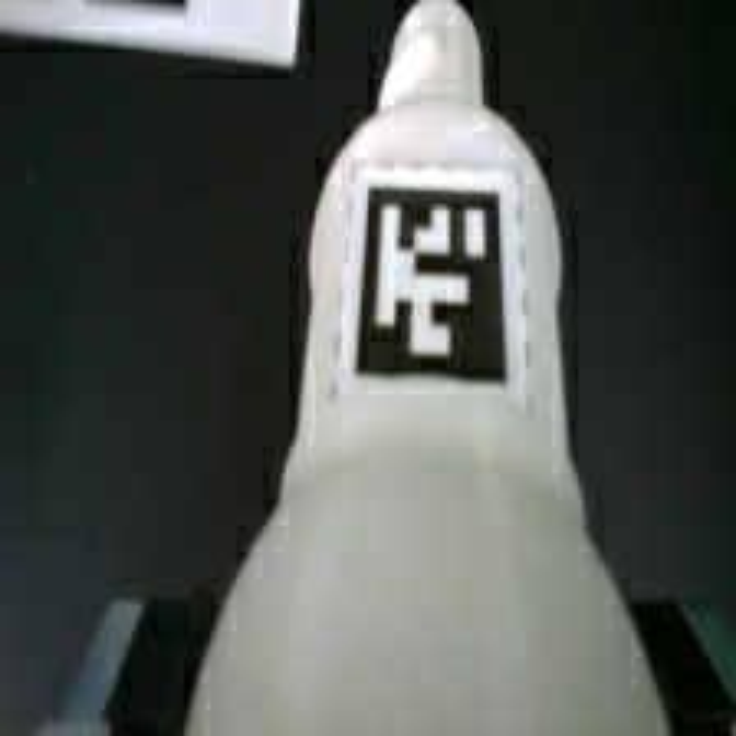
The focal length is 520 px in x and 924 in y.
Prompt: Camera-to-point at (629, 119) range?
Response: ~22.1 cm

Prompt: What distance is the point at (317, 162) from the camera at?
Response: ~21.7 cm

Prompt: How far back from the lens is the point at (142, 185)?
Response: ~21.6 cm

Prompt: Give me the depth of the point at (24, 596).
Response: ~18.2 cm

